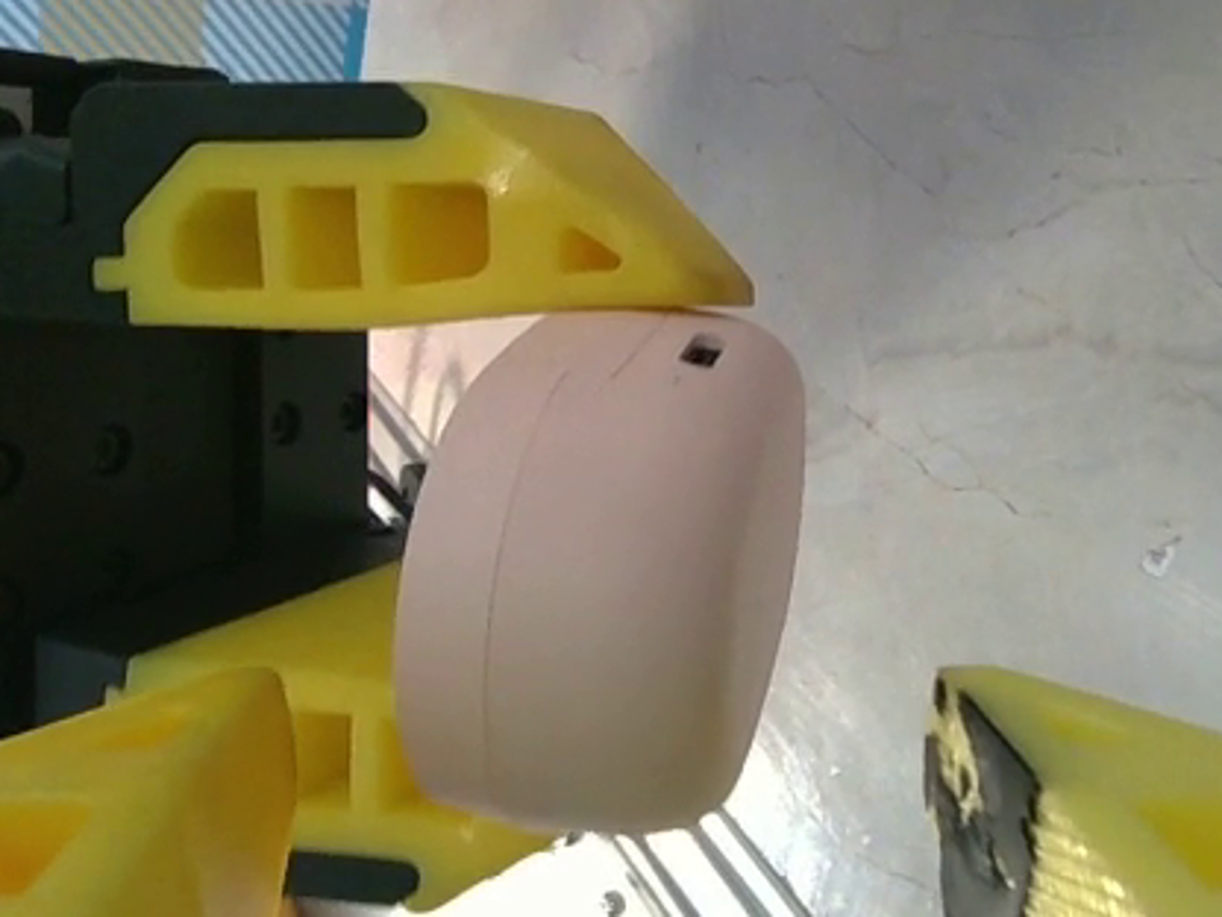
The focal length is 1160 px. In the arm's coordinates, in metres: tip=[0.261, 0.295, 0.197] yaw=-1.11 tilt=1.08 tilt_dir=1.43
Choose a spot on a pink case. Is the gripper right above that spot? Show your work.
Pink case: at (612, 501)
Where the gripper would land: (641, 720)
Gap right in the image ~ -0.001 m
Gap up in the image ~ 0.018 m
Image right, in the arm's axes = (cos(yaw), sin(yaw)) = (cos(-1.11), sin(-1.11)) = (0.445, -0.896)
Image up, in the arm's axes = (-sin(yaw), cos(yaw)) = (0.896, 0.445)
Move = gap right * image right + gap up * image up = -0.001 * (0.445, -0.896) + 0.018 * (0.896, 0.445) = (0.016, 0.009) m
Target = tip + move = (0.261, 0.295) + (0.016, 0.009) = (0.277, 0.304) m
Distance to move = sqrt(0.016**2 + 0.009**2) = 0.018 m
Lined up (within 0.02 m)? 0.018 < 0.02, so yes
